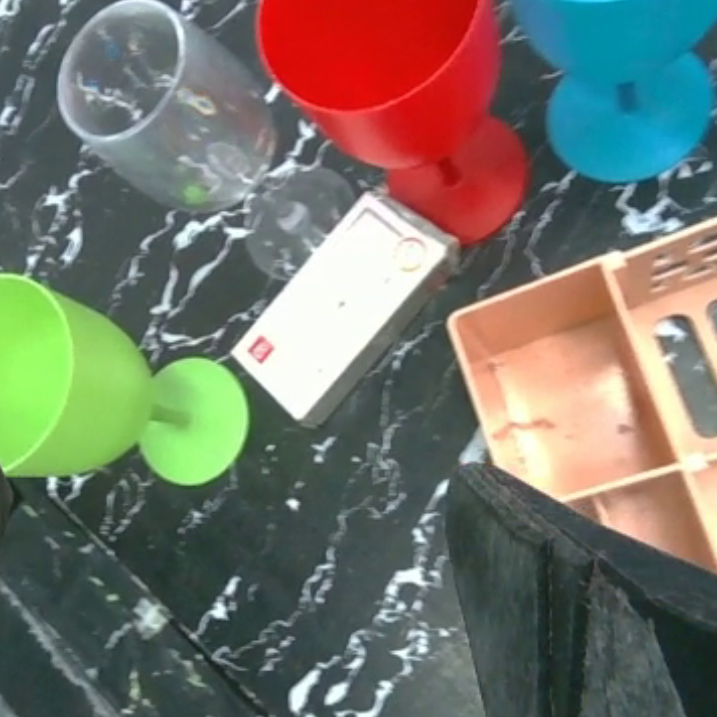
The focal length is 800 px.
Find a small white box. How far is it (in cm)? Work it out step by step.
Position in the image: (387, 258)
Edges: (272, 394), (420, 218)
Apparent span = √((420 - 272)² + (394 - 218)²) = 230 px
Actual span ≈ 11.5 cm
Depth = focal length × actual span / apparent span = 800 × 11.5 / 230 = 40.0 cm
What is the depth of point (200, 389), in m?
0.467
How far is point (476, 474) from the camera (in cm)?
13.5
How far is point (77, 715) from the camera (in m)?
0.472
